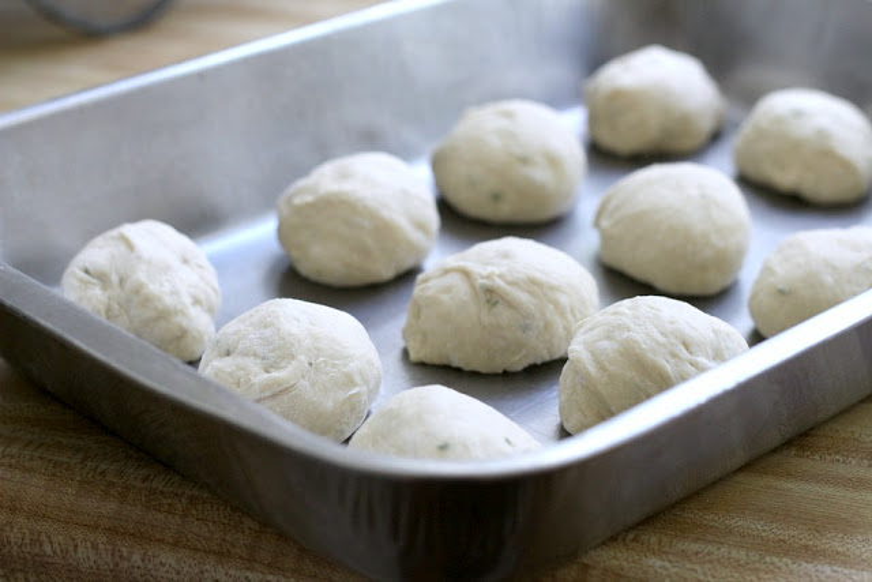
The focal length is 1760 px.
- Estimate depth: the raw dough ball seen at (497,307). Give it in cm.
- 56.2 centimetres
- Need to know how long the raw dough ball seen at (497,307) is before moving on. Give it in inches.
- 2.5 inches
